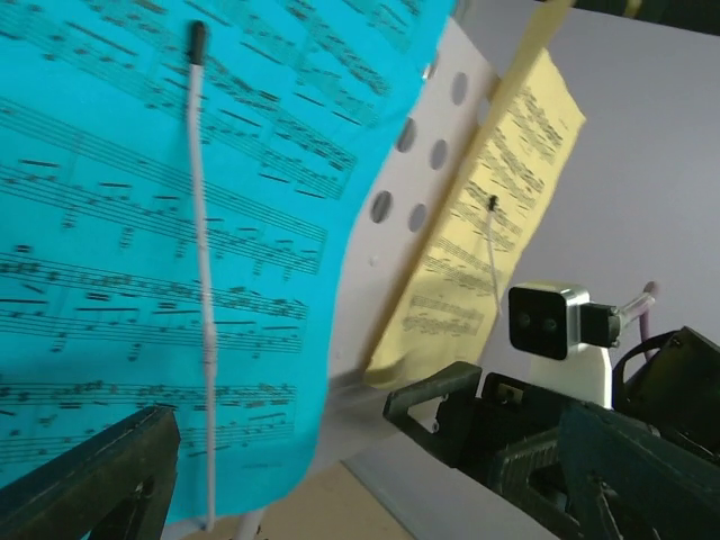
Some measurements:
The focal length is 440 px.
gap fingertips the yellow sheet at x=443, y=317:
294 mm
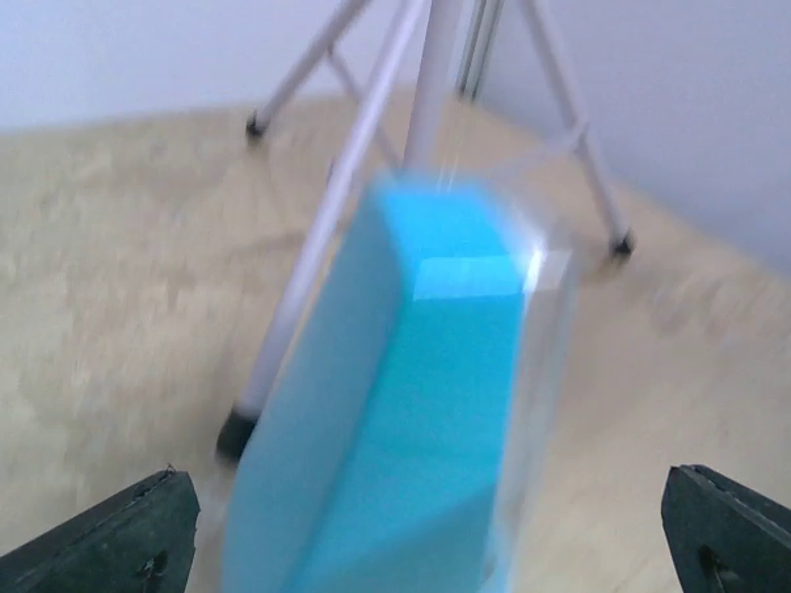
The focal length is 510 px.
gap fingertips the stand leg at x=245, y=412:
187 mm
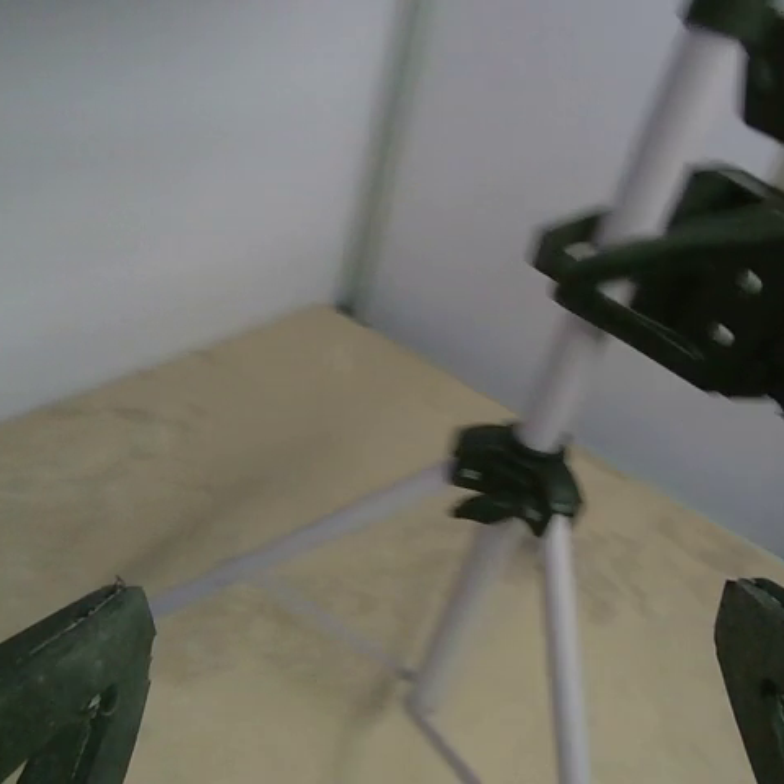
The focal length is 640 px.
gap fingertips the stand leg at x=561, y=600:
187 mm
